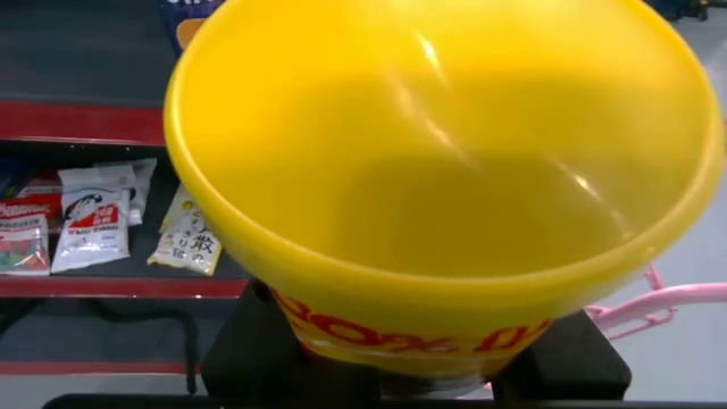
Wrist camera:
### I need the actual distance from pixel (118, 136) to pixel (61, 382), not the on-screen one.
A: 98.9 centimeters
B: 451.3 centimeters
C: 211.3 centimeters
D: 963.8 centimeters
A: 98.9 centimeters

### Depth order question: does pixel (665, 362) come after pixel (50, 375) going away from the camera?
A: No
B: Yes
B: Yes

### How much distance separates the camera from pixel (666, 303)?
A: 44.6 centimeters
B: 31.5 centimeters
A: 44.6 centimeters

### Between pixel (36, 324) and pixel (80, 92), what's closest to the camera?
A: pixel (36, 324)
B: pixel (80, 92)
B: pixel (80, 92)

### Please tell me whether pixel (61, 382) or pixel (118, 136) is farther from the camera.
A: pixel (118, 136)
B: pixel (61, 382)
B: pixel (61, 382)

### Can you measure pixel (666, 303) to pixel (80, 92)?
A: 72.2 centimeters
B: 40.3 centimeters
A: 72.2 centimeters

